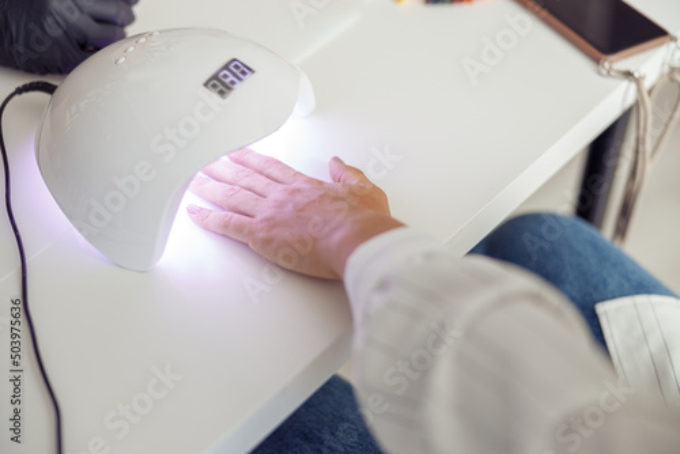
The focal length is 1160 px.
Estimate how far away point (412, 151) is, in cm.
96.5
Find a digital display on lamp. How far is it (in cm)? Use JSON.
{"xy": [229, 78], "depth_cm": 89.6}
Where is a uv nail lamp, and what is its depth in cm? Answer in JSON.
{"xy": [155, 129], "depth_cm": 87.4}
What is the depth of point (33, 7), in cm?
100.7
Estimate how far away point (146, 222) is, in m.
0.887
